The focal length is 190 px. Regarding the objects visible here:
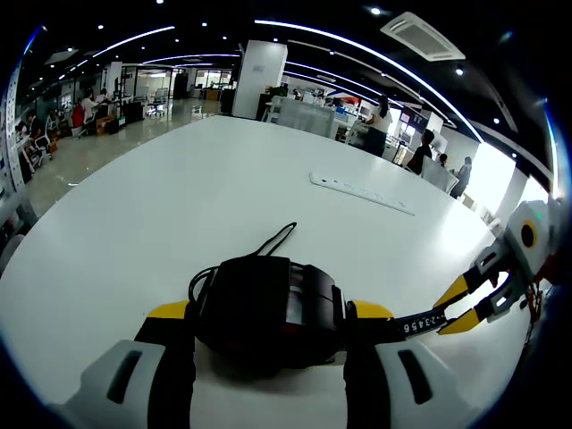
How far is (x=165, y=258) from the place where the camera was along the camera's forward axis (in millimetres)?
163

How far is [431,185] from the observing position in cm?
86.5

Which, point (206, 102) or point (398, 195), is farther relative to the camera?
point (206, 102)

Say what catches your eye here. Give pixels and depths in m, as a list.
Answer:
- black tape measure case (266, 308): 0.076 m

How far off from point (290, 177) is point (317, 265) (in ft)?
0.715

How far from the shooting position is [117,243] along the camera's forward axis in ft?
0.504

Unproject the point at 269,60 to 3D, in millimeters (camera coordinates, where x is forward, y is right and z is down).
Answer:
(3726, -254, -4204)

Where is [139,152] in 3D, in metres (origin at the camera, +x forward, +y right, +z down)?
(0.340, -0.331, -0.157)

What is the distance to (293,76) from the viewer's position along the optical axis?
5.058m

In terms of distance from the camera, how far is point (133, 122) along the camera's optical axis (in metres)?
3.046

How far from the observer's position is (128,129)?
2649 millimetres

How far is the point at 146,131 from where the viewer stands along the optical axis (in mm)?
2571

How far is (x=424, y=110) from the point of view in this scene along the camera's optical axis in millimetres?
3825

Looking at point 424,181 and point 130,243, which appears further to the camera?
point 424,181

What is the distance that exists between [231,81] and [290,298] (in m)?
6.153

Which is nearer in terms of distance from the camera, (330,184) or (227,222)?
(227,222)

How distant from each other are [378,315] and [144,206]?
27.8 centimetres

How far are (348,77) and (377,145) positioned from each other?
4254mm
